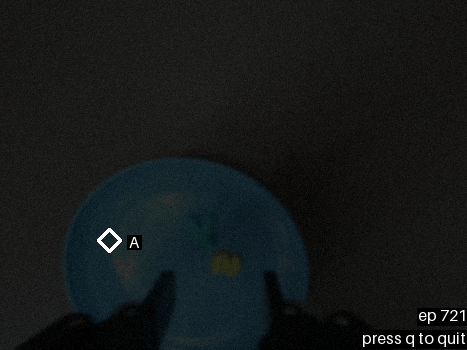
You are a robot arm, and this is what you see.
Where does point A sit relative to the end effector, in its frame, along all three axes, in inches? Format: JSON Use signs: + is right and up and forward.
{"right_in": -3.8, "up_in": 0.1, "forward_in": 3.0}
